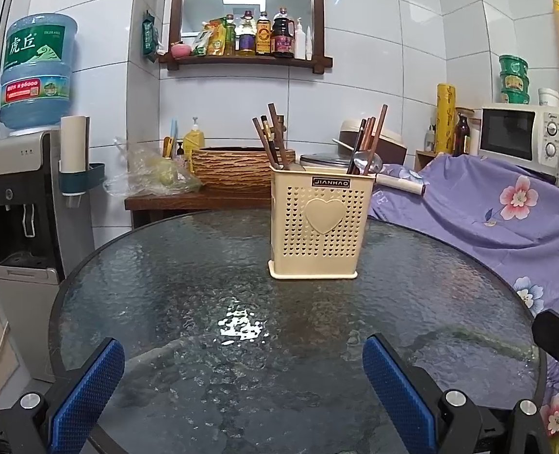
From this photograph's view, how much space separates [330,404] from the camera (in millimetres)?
215

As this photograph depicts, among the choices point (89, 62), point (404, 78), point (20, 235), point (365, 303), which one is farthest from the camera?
point (404, 78)

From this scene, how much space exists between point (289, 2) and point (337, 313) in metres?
1.45

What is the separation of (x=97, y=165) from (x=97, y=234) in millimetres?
280

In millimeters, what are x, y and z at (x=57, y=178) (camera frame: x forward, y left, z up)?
(680, 631, 158)

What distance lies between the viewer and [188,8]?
3.620ft

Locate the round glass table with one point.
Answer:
[197, 314]

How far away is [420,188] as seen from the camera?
91.4cm

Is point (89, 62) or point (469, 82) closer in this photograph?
point (89, 62)

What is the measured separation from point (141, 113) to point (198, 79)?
357 mm

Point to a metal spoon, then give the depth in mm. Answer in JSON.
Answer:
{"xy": [366, 158], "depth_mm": 441}

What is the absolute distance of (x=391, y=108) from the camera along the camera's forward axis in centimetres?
136.2

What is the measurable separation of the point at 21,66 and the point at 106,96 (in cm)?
34.1

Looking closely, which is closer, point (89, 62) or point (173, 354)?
point (173, 354)

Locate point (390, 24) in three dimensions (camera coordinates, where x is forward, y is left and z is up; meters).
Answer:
(1.219, -0.613, 1.066)

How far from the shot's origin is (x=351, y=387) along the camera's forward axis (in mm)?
234

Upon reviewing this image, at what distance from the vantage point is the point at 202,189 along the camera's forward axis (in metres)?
1.02

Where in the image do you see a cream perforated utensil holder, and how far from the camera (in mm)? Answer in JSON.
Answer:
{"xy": [320, 221], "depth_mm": 406}

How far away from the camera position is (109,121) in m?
0.86

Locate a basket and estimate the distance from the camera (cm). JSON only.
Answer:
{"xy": [239, 165], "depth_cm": 93.8}

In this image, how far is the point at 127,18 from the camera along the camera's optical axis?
74.8cm

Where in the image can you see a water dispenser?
[21,198]
